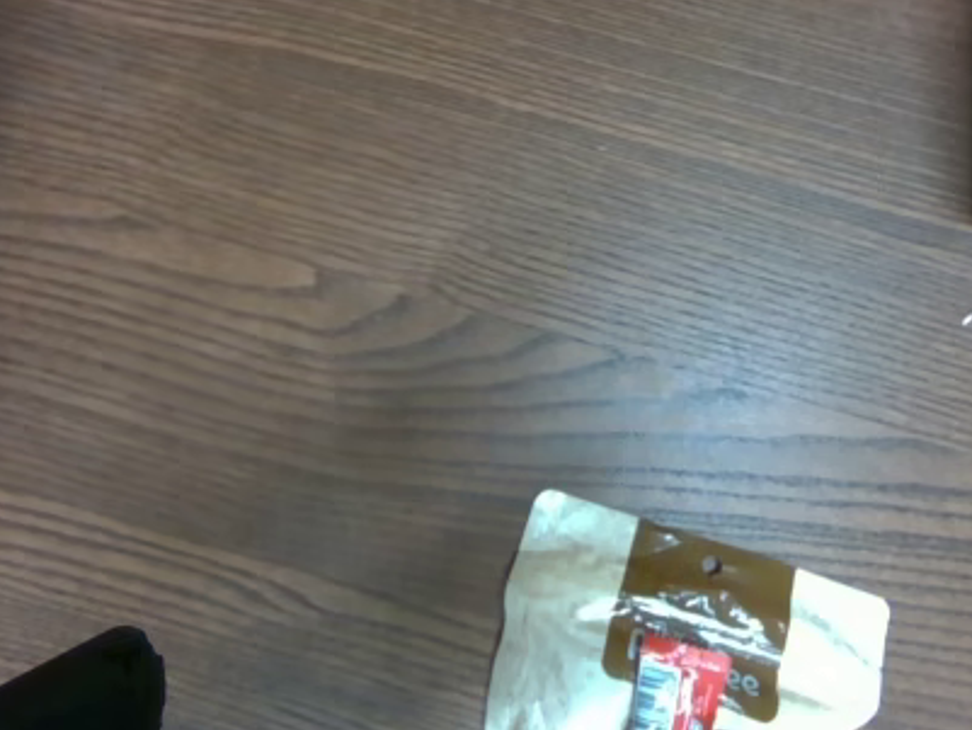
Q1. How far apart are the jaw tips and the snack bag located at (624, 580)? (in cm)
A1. The distance separating the snack bag located at (624, 580) from the fingertips is 22.6 centimeters.

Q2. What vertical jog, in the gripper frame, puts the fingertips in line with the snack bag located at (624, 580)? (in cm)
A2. The up/down offset of the snack bag located at (624, 580) from the tool axis, in the gripper frame, is 13.4 centimeters down.

